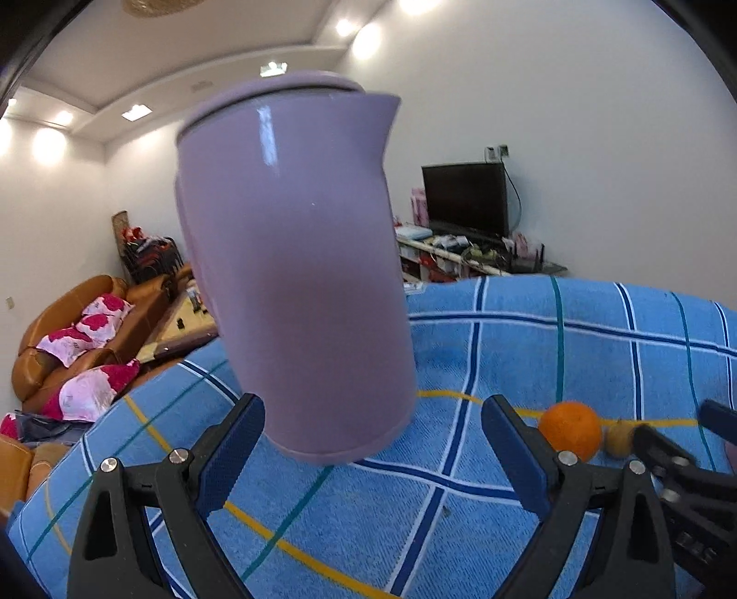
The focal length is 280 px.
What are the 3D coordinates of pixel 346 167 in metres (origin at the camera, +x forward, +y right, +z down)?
(0.114, -0.011, -0.067)

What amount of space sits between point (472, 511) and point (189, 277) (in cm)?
329.5

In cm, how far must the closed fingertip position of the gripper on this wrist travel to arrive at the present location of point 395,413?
6.1

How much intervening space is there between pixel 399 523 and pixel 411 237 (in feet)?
6.837

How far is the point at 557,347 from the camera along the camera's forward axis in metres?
0.193

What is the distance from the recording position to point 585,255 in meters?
1.099

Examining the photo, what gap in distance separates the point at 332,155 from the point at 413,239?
2024 millimetres

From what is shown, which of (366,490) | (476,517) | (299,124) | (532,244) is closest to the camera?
(299,124)

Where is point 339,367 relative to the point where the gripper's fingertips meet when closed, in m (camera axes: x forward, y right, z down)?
(0.018, -0.017, -0.009)

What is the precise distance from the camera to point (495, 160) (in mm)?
1403

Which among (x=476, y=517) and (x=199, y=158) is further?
(x=476, y=517)

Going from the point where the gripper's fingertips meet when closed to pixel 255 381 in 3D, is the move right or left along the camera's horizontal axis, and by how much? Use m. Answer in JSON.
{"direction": "left", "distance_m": 0.068}

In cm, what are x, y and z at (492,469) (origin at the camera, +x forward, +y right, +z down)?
(14.6, 7.5, 9.3)

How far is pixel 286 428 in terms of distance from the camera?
167 mm

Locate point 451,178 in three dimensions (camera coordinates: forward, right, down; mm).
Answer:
(1670, 533, -924)

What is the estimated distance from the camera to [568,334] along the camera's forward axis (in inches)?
7.66

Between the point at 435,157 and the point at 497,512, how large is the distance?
7.597 ft

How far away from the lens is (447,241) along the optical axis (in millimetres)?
1757

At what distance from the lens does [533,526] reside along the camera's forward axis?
0.340ft

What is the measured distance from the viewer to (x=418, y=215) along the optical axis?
228.6cm

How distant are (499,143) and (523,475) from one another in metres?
1.824

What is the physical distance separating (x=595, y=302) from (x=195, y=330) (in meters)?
1.428

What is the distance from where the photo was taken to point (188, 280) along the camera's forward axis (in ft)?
8.618

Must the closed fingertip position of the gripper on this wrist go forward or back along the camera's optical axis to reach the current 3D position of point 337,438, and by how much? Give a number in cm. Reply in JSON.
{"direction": "forward", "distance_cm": 3.6}

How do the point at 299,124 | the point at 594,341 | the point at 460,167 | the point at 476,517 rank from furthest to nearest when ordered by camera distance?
the point at 460,167, the point at 594,341, the point at 476,517, the point at 299,124

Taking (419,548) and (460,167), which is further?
(460,167)
